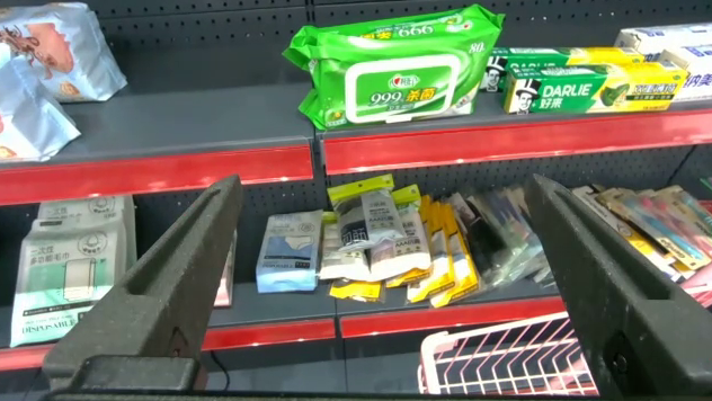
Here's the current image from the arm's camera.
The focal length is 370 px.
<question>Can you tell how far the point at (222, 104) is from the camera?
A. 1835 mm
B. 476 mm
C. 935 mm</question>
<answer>B. 476 mm</answer>
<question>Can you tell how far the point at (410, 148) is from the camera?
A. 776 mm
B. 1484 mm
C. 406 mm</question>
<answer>C. 406 mm</answer>
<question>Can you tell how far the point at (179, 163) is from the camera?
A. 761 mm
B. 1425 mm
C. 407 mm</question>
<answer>C. 407 mm</answer>
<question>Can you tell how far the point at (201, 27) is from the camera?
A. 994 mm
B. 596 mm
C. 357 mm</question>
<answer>B. 596 mm</answer>
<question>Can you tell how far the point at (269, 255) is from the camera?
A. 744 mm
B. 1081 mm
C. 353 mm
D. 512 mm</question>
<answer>A. 744 mm</answer>
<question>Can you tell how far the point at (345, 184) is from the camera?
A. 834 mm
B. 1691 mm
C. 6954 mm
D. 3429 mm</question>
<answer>A. 834 mm</answer>
